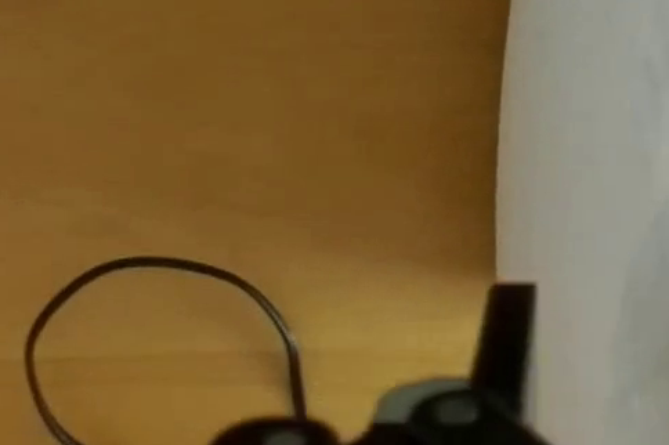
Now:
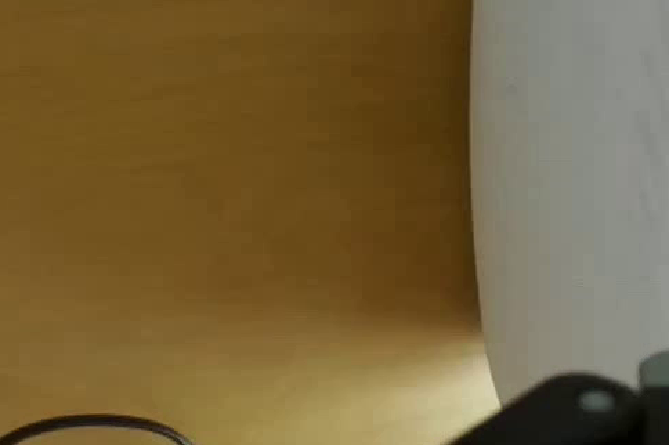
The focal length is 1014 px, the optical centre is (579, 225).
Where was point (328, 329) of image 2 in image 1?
[403, 215]
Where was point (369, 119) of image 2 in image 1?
[451, 24]
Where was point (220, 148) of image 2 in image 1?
[309, 40]
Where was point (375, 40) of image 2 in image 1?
out of view
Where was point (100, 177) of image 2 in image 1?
[202, 57]
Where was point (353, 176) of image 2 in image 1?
[433, 76]
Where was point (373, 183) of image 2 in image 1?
[453, 84]
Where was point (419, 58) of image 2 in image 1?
out of view
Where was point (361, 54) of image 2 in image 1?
out of view
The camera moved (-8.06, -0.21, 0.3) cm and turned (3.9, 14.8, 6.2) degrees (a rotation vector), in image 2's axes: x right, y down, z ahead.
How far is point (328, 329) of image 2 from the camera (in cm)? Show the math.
Match in image 1: (403, 215)
Lens distortion: small
With the camera's turn undone = (403, 215) rotated by (-3.9, -14.8, -6.2) degrees = (117, 322)
Disparity in x = 117 − 328 = -211 px
Pixels from centre = 117 − 579 = -462 px
Depth = (focal length × move right − pixels from centre × move ahead) ÷ disparity = (1014 × (-8.06) − (-462) × 0.3) ÷ (-211) = (-8172.84 − (-138.6)) ÷ (-211) = -8034.24 ÷ (-211) = 38.1 cm
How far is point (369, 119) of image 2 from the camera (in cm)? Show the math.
Match in image 1: (451, 24)
Lens distortion: small
With the camera's turn undone = (451, 24) rotated by (-3.9, -14.8, -6.2) degrees = (154, 114)
Disparity in x = 154 − 369 = -215 px
Pixels from centre = 154 − 579 = -425 px
Depth = (focal length × move right − pixels from centre × move ahead) ÷ disparity = (1014 × (-8.06) − (-425) × 0.3) ÷ (-215) = (-8172.84 − (-127.5)) ÷ (-215) = -8045.34 ÷ (-215) = 37.4 cm
